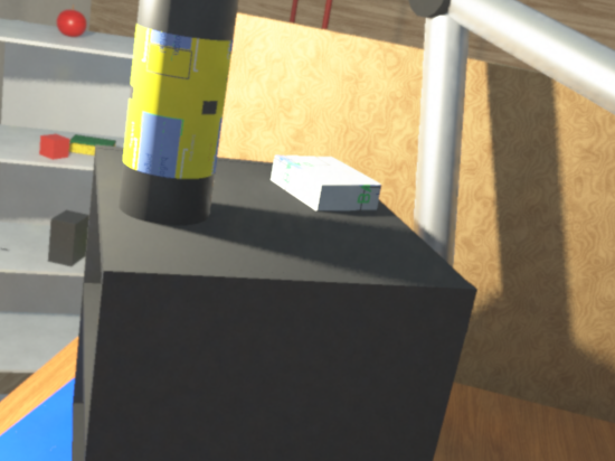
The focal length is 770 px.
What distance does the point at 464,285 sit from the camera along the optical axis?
611 millimetres

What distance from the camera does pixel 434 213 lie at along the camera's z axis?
944 mm

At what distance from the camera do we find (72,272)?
164.4 centimetres

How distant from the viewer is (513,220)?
108.0 cm

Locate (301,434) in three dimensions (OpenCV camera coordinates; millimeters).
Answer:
(-5, 161, 613)

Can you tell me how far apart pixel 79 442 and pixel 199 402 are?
0.32 m

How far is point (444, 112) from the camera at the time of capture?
0.93 metres

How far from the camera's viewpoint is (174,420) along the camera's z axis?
578mm

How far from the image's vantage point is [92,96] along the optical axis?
6.454 ft

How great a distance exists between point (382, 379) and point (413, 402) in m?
0.04

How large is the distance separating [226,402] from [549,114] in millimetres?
652

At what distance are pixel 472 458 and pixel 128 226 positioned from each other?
1.864 feet

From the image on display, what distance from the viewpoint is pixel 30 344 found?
1.80 m

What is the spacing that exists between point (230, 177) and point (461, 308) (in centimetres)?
29.1

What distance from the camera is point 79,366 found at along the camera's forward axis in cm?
88.8

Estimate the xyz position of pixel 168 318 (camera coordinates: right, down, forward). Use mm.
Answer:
(-98, 62, 547)

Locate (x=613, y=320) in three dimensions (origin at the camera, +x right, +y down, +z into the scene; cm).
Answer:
(43.2, 12.7, 109.0)

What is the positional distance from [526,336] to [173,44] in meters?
0.75
